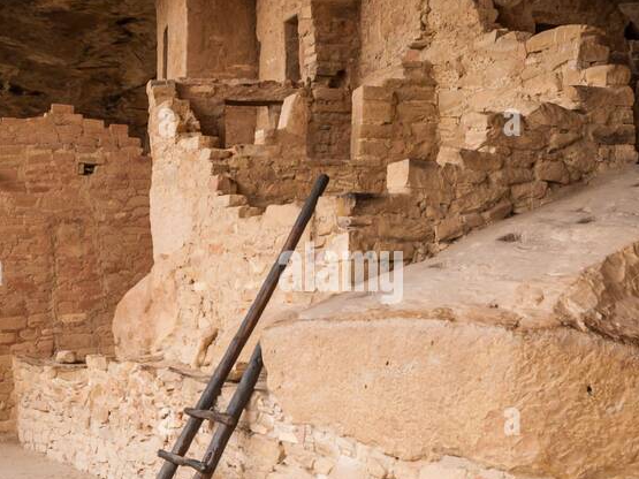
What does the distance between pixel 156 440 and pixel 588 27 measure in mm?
4647

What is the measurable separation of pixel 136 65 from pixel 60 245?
443 centimetres

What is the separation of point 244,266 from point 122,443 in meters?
1.96

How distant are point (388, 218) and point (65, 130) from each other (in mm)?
5990

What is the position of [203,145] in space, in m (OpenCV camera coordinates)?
(-0.90, -0.72, 8.20)

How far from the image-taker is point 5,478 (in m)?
8.79

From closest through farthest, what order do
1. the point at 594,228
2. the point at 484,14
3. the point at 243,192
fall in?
the point at 594,228 < the point at 243,192 < the point at 484,14

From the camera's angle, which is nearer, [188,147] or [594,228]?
[594,228]

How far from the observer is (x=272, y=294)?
6.69 m

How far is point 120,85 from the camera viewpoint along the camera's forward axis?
1554 cm

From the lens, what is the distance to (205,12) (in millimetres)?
12066

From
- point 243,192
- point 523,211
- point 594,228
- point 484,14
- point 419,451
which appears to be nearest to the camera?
point 419,451

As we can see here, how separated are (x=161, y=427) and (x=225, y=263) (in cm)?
126

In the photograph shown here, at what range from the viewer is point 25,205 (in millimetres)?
11228

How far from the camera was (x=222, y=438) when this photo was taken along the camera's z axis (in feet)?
20.0

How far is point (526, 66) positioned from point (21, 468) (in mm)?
5702

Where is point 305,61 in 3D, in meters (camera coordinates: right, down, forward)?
(-0.15, -1.91, 11.54)

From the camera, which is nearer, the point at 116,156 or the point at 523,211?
the point at 523,211

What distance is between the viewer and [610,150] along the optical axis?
7.21 metres

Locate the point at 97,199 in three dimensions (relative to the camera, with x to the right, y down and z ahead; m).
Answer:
(-2.38, -0.41, 11.34)

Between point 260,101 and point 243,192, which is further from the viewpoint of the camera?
point 260,101

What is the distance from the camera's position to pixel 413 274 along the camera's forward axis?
233 inches

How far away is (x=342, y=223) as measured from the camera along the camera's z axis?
629 centimetres
